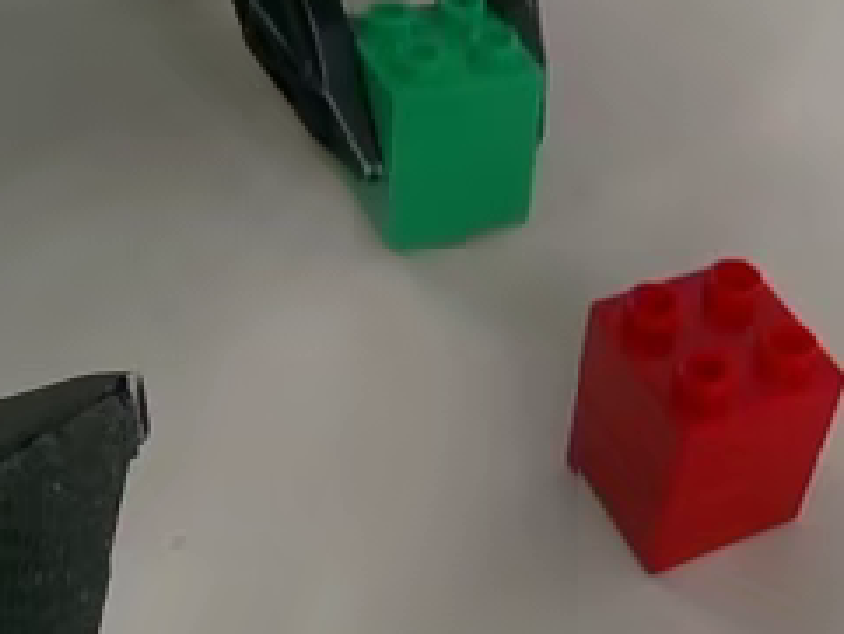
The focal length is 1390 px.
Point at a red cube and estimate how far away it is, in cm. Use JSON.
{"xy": [709, 411], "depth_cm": 20.6}
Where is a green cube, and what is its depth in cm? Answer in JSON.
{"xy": [446, 110], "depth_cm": 26.5}
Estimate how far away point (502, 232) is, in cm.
28.8
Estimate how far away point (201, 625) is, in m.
0.213
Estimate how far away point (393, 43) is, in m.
0.270
